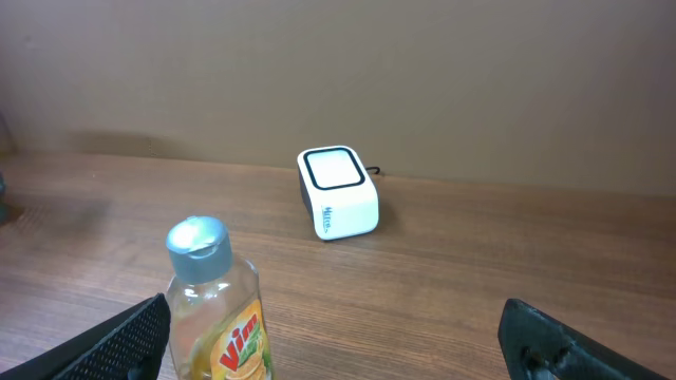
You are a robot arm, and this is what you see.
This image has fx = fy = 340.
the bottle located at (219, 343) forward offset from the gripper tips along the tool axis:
6.6 cm
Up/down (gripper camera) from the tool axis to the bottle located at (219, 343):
down
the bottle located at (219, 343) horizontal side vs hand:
left
